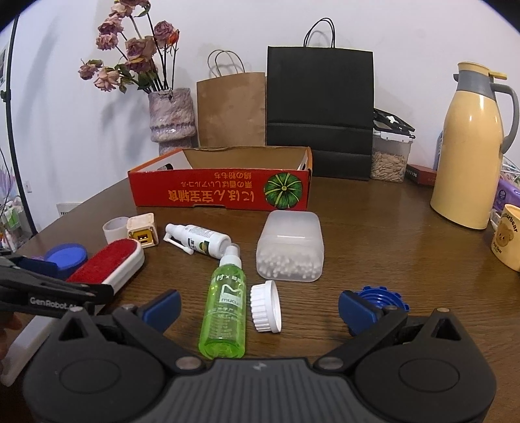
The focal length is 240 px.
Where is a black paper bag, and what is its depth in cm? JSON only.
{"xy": [320, 91], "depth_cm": 46.9}
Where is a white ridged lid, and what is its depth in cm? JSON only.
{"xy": [266, 312], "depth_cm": 16.5}
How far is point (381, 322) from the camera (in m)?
0.07
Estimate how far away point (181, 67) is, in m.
0.58
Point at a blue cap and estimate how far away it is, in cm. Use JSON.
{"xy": [69, 257], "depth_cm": 23.8}
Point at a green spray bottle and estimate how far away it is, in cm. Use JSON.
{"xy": [223, 332], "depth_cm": 15.0}
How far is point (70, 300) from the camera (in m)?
0.13
